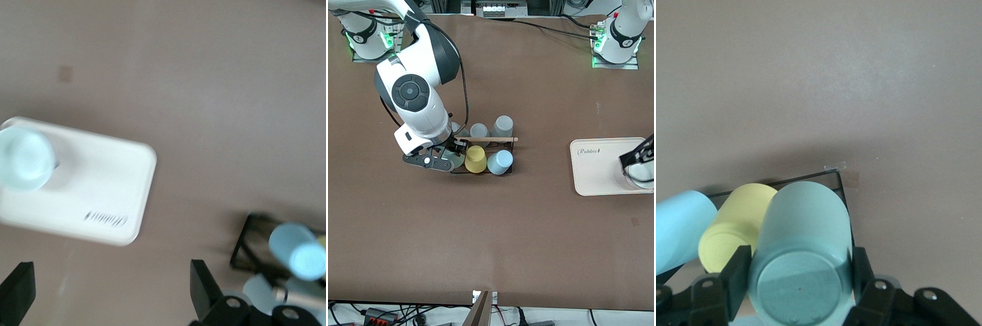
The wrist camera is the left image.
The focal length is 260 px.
Tell me the width of the light blue cup at (298,251) in the real world. Report lengths in centimetres. Number only.
6.8
Which is further off, the light blue cup at (298,251) or the pale cup at (20,159)?
pale cup
